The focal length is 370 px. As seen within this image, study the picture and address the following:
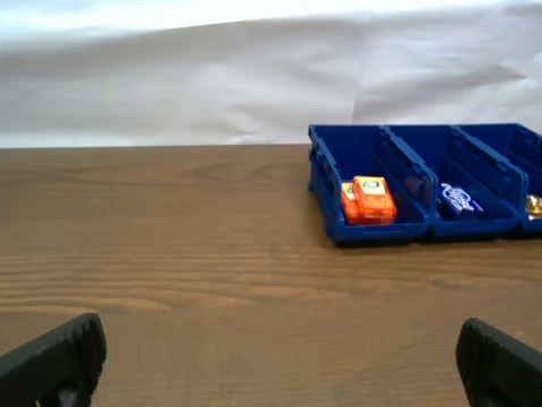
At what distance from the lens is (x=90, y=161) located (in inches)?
21.55

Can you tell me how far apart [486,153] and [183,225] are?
0.35 m

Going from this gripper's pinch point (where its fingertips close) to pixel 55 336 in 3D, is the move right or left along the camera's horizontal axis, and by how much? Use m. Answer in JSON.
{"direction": "left", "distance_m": 0.049}

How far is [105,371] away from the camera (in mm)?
264

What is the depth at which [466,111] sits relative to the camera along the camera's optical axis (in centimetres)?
60.5

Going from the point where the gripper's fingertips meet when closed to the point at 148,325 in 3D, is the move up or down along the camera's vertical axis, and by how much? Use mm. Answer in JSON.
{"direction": "down", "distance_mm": 63}

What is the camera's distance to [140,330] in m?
0.29

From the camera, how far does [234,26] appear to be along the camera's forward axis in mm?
510

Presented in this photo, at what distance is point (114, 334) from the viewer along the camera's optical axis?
29.1 cm

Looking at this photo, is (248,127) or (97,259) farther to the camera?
(248,127)

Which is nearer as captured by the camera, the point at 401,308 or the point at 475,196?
the point at 401,308

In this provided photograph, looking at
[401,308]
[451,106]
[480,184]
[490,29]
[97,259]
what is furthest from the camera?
[451,106]

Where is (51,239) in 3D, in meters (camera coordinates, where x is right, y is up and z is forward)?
(-0.234, -0.038, 0.389)

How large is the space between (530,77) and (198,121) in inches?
21.21

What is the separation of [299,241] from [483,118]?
43.5 cm

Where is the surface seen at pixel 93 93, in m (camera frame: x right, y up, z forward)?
(-0.266, 0.165, 0.546)

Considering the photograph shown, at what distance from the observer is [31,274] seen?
0.34 meters

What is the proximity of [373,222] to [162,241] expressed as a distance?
225mm

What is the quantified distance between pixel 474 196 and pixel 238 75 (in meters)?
0.36

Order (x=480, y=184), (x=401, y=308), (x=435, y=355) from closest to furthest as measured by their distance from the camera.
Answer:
(x=435, y=355)
(x=401, y=308)
(x=480, y=184)

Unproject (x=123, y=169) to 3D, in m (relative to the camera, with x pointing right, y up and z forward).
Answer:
(-0.213, 0.050, 0.529)

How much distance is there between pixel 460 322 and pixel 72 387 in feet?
1.02

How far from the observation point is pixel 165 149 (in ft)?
1.94

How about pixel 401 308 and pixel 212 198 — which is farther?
pixel 212 198

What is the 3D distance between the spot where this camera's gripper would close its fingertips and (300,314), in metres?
0.23

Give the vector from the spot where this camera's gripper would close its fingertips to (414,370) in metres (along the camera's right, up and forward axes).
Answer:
(0.107, -0.088, 0.174)

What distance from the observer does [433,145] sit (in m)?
0.49
